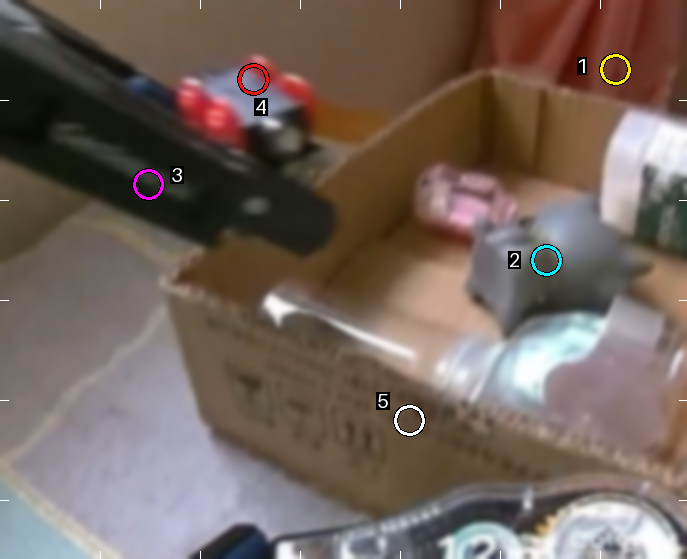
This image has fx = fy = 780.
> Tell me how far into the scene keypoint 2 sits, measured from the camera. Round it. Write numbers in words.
Twelve inches.
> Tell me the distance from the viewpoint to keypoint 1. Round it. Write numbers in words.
Thirty-five inches.
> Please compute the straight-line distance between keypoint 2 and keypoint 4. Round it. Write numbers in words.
Six inches.
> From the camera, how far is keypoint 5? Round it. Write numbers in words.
Nine inches.
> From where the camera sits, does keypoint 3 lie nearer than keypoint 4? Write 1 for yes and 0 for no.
1
